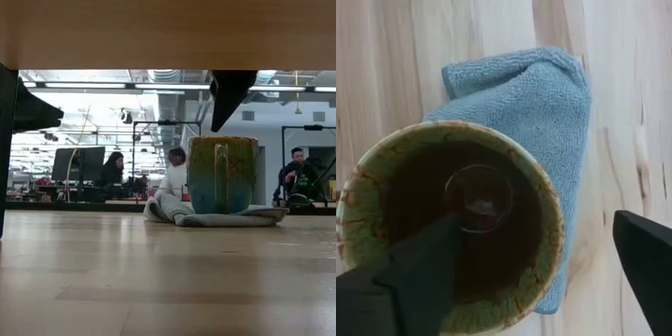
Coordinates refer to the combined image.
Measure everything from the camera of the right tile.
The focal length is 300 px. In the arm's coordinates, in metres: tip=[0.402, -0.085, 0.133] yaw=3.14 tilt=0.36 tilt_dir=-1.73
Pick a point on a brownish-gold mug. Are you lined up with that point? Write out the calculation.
Brownish-gold mug: pixel (517, 235)
Where the gripper would land: (512, 192)
Error right in the picture ~ 0.001 m
Error up in the picture ~ -0.026 m
Picture right, in the arm's axes = (cos(yaw), sin(yaw)) = (cos(3.14), sin(3.14)) = (-1.000, 0.002)
Picture up, in the arm's axes = (-sin(yaw), cos(yaw)) = (-0.002, -1.000)
Move = error right * picture right + error up * picture up = 0.001 * (-1.000, 0.002) + (-0.026) * (-0.002, -1.000) = (-0.001, 0.026) m
Target = tip + move = (0.402, -0.085) + (-0.001, 0.026) = (0.401, -0.059) m
Length of the move = sqrt((-0.001)**2 + 0.026**2) = 0.026 m
Lined up (within 0.02 m)? 0.026 >= 0.02, so no
